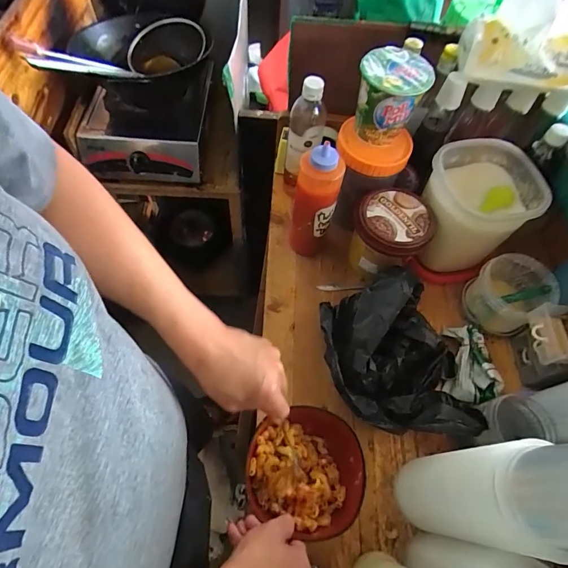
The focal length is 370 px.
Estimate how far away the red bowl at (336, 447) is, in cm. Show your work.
Edges: (305, 405), (305, 541)
Actual size ≈ 18.4 cm
Apparent size = 541 − 405 = 136 px
Depth = focal length × actual size / apparent size = 370 × 18.4 / 136 = 50.1 cm
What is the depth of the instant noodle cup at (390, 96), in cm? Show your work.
Edges: (383, 46), (383, 143)
Actual size ≈ 14.8 cm
Apparent size = 143 − 46 = 97 px
Depth = focal length × actual size / apparent size = 370 × 14.8 / 97 = 56.5 cm
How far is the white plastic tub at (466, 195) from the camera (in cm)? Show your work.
Edges: (469, 138), (469, 268)
Actual size ≈ 22.5 cm
Apparent size = 268 − 138 = 130 px
Depth = focal length × actual size / apparent size = 370 × 22.5 / 130 = 64.0 cm
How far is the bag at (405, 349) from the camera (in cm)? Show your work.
Edges: (388, 269), (468, 439)
Actual size ≈ 27.4 cm
Apparent size = √((468 − 388)² + (439 − 269)²) = 188 px
Depth = focal length × actual size / apparent size = 370 × 27.4 / 188 = 53.9 cm
